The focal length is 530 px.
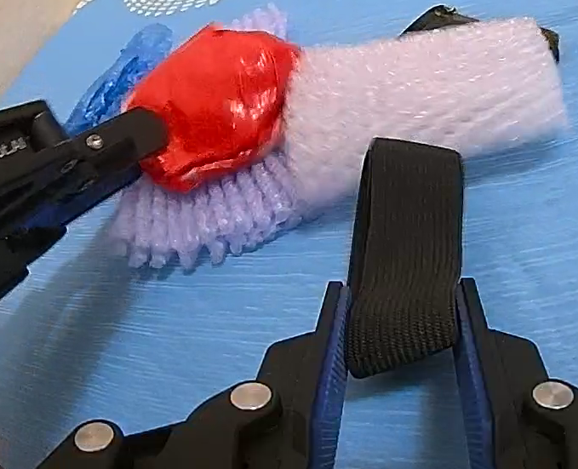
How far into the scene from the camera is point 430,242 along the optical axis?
128mm

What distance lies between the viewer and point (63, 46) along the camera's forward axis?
41.2cm

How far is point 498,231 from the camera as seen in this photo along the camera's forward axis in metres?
0.140

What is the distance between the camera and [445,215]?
13.1cm

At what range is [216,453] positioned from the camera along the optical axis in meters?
0.071

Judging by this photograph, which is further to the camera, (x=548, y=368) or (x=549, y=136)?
(x=549, y=136)

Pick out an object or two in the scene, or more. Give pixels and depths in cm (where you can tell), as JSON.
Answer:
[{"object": "white foam net sleeve", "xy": [435, 100]}, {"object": "lavender foam net sleeve", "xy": [222, 202]}, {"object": "black elastic strap", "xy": [405, 244], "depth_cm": 12.9}]

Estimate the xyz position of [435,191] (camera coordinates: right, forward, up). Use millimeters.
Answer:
(39, 134, 11)

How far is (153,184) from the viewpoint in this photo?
7.76 inches

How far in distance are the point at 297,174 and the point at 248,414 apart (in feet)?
0.337

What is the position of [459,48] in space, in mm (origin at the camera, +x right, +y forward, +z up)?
(54, 154, 60)

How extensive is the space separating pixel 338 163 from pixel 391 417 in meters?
0.077

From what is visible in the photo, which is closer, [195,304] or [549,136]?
[549,136]

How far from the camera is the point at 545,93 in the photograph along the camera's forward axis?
139 mm

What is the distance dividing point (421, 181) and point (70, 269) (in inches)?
6.43

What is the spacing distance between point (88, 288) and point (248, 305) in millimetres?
84

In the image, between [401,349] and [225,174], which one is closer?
[401,349]

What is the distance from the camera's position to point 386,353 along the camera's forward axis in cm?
11.8
